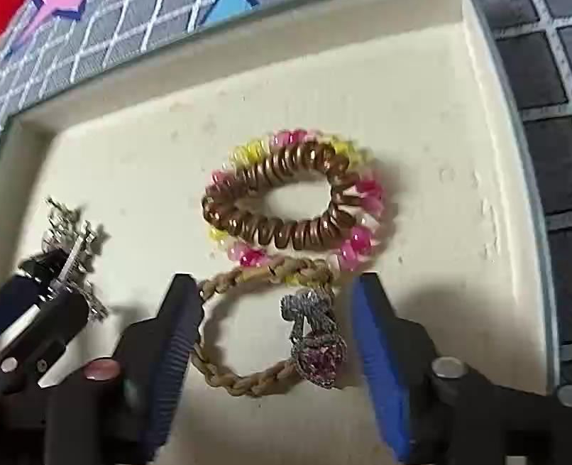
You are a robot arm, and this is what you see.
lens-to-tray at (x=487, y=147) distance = 14 cm
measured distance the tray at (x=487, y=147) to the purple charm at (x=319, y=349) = 9 cm
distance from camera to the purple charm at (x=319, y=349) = 14 cm
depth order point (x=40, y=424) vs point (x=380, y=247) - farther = point (x=380, y=247)
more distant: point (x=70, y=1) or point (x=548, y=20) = point (x=70, y=1)
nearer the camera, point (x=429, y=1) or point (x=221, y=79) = point (x=429, y=1)
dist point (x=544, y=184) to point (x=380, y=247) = 6 cm
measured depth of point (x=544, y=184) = 13 cm
